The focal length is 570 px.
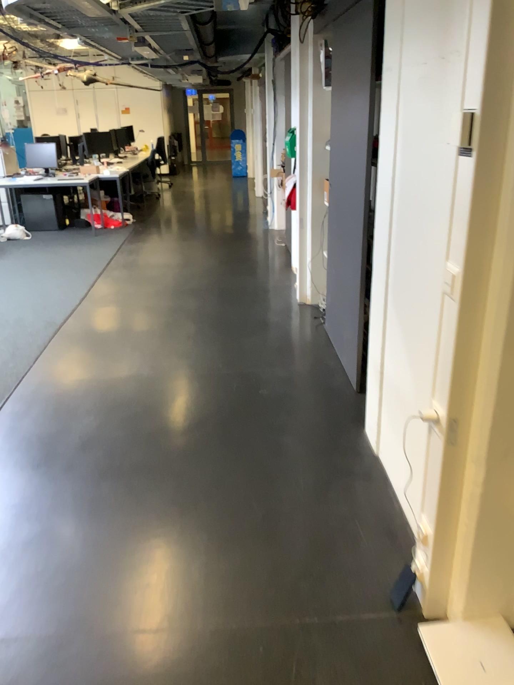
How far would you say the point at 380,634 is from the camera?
1791mm

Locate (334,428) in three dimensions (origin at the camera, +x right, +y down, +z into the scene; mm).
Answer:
(405, 479, 2949)

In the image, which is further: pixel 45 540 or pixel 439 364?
pixel 45 540

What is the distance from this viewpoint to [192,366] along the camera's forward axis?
3.68 metres

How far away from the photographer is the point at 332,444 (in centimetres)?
281

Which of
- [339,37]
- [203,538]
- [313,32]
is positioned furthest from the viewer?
[313,32]

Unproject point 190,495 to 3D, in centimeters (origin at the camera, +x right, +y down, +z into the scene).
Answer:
(-28, 69, 247)

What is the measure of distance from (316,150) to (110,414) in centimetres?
250

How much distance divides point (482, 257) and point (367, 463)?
1.47 meters

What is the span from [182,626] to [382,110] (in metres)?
1.99

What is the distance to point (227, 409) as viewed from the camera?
3.16 metres

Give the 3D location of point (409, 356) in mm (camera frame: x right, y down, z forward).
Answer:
(579, 79, 2160)

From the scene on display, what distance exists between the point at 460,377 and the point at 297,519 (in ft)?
3.48

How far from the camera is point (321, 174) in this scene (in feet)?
14.2

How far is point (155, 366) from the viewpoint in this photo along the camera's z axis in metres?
3.69

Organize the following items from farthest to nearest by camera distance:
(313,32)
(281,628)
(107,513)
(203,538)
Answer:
(313,32) > (107,513) > (203,538) > (281,628)

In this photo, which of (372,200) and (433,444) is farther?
(372,200)

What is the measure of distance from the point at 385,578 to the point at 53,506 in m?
1.38

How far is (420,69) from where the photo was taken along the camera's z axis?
1867 millimetres

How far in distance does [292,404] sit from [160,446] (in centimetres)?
78

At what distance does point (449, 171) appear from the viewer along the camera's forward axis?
5.40ft

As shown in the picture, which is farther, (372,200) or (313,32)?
(313,32)

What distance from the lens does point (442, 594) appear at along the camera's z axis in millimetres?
1771
